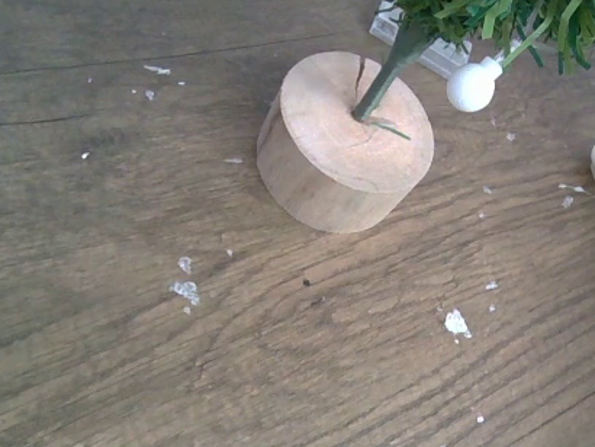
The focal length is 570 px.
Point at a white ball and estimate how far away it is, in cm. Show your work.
Location: (470, 86)
Opposite edges: (447, 87), (494, 87)
Span in pixels = 494 - 447 = 47 px
Physical span ≈ 1.5 cm
Distance = focal length × physical span / span in pixels = 570 × 1.5 / 47 = 18.2 cm
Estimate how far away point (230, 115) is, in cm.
34.2
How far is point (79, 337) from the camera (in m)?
0.262
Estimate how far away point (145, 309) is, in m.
0.279
